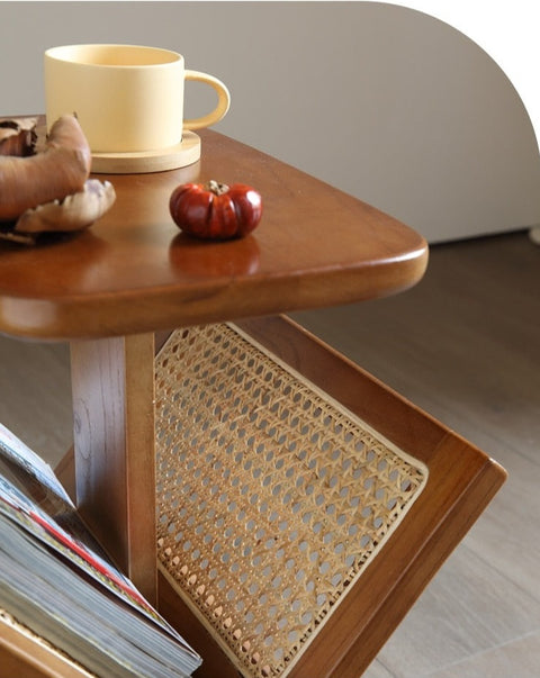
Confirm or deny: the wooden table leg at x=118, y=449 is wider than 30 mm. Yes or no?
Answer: Yes
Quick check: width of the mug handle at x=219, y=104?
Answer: 33 mm
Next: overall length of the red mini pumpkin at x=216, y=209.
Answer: 49 mm
